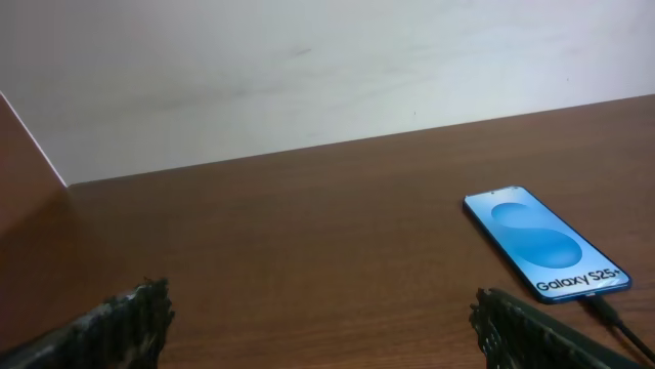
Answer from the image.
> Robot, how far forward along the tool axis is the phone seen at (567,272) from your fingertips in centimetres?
15.2
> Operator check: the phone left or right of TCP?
right
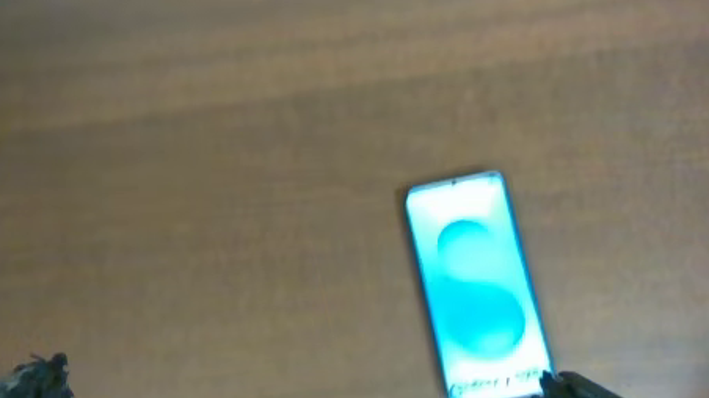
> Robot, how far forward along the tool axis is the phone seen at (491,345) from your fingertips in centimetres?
21.0
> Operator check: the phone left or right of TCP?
right
